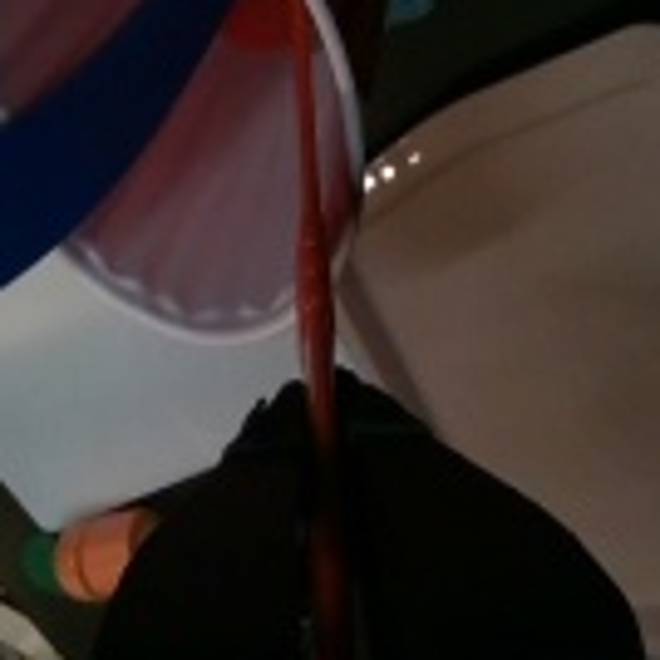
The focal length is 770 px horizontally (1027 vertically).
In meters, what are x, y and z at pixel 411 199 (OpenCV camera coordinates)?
(0.030, -0.037, 0.292)

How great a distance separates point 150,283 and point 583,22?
14.6 centimetres

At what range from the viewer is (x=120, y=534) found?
0.44 m

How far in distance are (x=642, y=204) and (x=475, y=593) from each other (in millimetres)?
215

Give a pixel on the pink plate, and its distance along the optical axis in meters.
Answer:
(627, 317), 0.289 meters

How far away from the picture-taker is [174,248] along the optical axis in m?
0.21

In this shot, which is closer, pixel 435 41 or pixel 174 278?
pixel 174 278

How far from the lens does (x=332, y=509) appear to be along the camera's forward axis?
115 millimetres

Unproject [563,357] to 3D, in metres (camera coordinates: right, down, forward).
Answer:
(0.091, 0.008, 0.307)

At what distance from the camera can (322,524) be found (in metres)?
0.12

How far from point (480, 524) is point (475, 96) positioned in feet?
0.60

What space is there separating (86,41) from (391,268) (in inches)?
5.68

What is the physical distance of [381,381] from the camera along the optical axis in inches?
13.33

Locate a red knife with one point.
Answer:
(317, 312)

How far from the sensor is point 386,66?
0.890 feet

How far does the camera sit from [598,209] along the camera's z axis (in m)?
0.27

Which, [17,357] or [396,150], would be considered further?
[17,357]

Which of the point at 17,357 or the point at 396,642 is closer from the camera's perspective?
the point at 396,642

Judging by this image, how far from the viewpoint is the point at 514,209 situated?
0.28 m
